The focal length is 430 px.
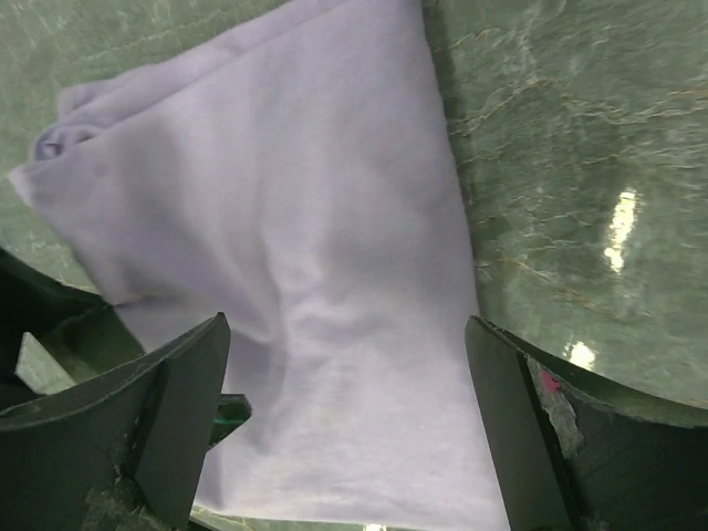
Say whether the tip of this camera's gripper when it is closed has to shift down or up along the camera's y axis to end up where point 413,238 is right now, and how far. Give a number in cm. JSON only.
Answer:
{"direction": "up", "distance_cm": 3.3}

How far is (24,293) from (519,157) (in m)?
0.246

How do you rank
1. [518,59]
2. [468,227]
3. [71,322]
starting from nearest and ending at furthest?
[518,59] < [468,227] < [71,322]

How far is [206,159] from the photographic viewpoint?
0.212 metres

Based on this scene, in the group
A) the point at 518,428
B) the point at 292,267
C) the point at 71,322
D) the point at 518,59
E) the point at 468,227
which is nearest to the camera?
the point at 518,428

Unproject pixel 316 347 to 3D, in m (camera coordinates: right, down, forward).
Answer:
(-0.018, 0.041, 0.218)

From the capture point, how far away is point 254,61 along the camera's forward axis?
0.638 ft

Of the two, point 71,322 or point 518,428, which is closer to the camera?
point 518,428

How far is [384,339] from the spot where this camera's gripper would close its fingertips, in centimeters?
6.0

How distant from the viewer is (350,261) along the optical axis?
20.1 centimetres

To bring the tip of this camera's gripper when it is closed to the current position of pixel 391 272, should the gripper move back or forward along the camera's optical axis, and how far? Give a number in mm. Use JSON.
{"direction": "forward", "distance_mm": 48}

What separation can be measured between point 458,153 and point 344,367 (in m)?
0.114

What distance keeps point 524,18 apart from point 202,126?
147mm

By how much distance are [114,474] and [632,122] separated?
187mm

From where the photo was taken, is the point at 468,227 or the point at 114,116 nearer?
the point at 468,227

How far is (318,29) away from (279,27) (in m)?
0.021

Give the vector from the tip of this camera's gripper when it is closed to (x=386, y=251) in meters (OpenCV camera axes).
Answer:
(0.017, -0.027, 0.046)

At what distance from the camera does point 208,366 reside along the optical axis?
128 millimetres

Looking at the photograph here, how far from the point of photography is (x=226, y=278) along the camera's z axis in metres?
0.228

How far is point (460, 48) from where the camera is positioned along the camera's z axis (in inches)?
6.69

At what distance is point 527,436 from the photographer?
0.099 m

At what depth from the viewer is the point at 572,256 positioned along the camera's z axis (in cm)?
17.5

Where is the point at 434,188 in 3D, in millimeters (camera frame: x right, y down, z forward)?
(35, -33, 185)

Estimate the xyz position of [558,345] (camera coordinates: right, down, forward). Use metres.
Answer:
(0.090, 0.035, 0.188)

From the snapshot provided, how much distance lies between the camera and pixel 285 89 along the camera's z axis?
19.2cm

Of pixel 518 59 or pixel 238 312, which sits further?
pixel 238 312

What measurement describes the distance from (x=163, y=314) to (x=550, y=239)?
198 millimetres
